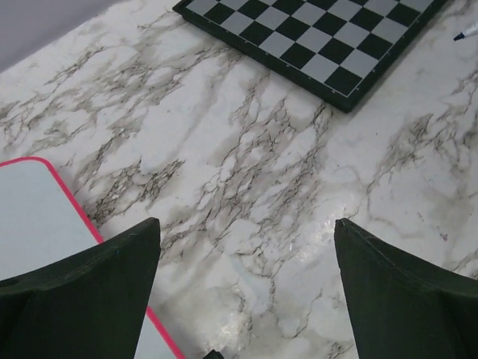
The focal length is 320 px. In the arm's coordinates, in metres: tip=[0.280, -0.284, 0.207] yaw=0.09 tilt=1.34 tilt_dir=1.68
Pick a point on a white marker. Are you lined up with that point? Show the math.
White marker: at (475, 29)
Spot straight below the gripper: (270, 289)
Offset right in the image ~ 0.142 m
Offset up in the image ~ 0.129 m
Image right, in the arm's axes = (cos(yaw), sin(yaw)) = (cos(0.09), sin(0.09)) = (0.996, 0.090)
Image up, in the arm's axes = (-sin(yaw), cos(yaw)) = (-0.090, 0.996)
Move = offset right * image right + offset up * image up = 0.142 * (0.996, 0.090) + 0.129 * (-0.090, 0.996) = (0.130, 0.141) m
New position = tip + move = (0.280, -0.284) + (0.130, 0.141) = (0.410, -0.143) m
Length of the move = sqrt(0.130**2 + 0.141**2) = 0.192 m
Lined up (within 0.02 m)? 0.192 >= 0.02, so no
